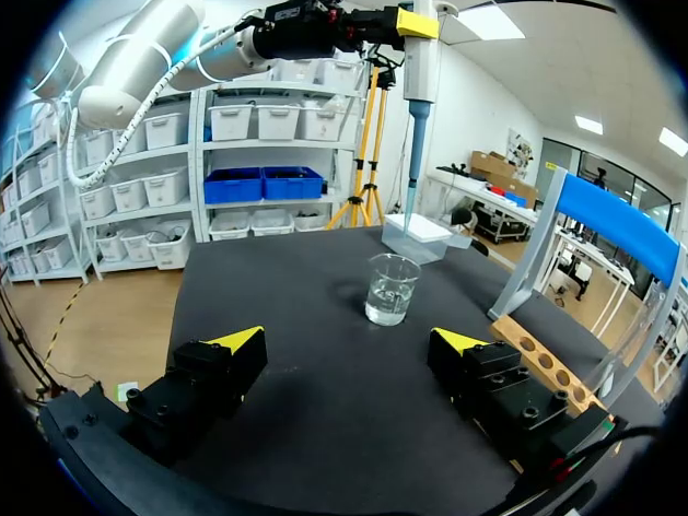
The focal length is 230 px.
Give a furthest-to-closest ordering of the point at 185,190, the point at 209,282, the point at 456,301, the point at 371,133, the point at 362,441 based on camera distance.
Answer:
1. the point at 371,133
2. the point at 185,190
3. the point at 456,301
4. the point at 209,282
5. the point at 362,441

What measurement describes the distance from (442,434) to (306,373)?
16.1cm

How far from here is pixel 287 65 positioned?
111.7 cm

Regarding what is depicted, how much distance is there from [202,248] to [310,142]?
4.137 ft

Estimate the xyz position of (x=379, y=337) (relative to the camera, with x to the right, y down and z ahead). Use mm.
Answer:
(45, 104, 288)

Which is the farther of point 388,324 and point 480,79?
point 480,79

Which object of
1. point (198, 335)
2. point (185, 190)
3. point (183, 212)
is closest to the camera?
point (198, 335)

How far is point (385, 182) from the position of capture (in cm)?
245.0

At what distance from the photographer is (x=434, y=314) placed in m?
0.33

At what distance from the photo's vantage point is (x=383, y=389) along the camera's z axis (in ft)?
0.71

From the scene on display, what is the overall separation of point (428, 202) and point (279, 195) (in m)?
1.95

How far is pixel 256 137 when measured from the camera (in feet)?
4.49

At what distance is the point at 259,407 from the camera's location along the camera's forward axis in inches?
7.17

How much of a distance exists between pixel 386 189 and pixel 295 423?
256.7 centimetres

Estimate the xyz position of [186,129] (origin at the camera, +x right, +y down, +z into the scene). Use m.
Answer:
(-1.175, -0.931, 1.210)

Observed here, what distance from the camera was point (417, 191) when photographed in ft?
8.96

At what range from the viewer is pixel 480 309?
344 mm

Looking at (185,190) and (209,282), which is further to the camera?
(185,190)

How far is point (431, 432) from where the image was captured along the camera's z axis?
169mm

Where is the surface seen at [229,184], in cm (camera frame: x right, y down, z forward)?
(-75.7, -47.7, 132.8)

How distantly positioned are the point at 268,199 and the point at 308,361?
1.44m

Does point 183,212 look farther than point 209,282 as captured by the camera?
Yes

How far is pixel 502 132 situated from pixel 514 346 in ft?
14.11
